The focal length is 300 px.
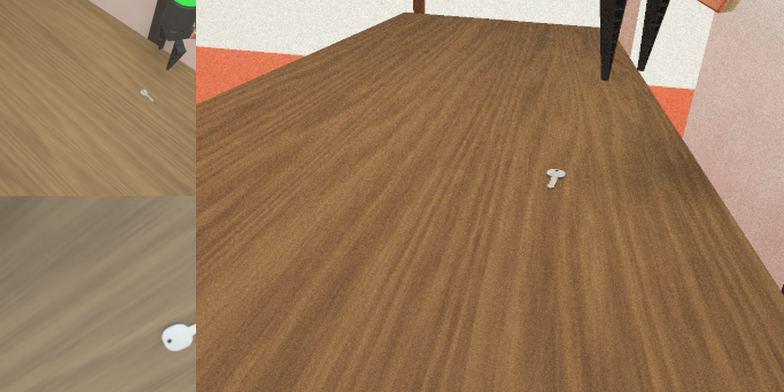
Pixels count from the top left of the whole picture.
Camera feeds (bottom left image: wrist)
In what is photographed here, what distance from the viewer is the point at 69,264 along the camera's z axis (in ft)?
0.672

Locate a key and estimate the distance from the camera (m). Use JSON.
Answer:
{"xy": [185, 332], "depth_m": 0.214}

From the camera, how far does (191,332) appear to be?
0.704 ft

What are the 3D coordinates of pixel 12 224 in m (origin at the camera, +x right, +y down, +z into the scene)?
(-0.056, -0.045, 0.197)

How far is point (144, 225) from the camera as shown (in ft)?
0.629

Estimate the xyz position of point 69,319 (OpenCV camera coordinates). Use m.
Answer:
(-0.021, 0.019, 0.221)

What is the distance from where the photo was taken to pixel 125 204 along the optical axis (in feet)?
0.615

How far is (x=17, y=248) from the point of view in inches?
8.00

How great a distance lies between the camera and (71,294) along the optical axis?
8.39 inches

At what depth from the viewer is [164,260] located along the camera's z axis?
0.199 metres

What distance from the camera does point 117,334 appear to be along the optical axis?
0.223 metres
